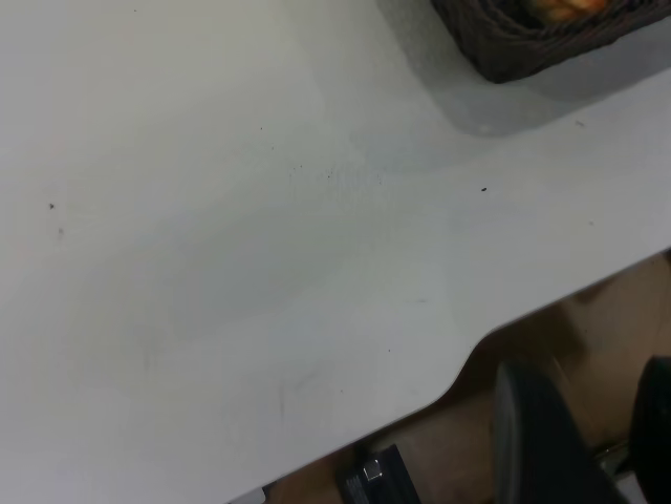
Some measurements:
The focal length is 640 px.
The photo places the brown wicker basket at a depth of 37 centimeters.
